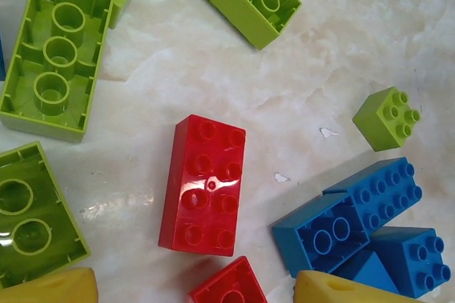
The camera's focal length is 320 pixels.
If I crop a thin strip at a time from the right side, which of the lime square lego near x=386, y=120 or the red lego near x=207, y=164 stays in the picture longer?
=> The red lego.
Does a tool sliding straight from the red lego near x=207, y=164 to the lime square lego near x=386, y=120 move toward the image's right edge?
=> Yes.
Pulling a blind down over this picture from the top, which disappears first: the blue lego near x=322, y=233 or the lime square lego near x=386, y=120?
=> The lime square lego.
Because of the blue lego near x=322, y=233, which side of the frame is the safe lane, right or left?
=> Left.
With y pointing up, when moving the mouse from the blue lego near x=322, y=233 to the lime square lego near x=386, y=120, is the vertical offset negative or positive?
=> Positive.
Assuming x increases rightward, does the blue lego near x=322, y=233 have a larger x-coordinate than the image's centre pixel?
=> Yes.
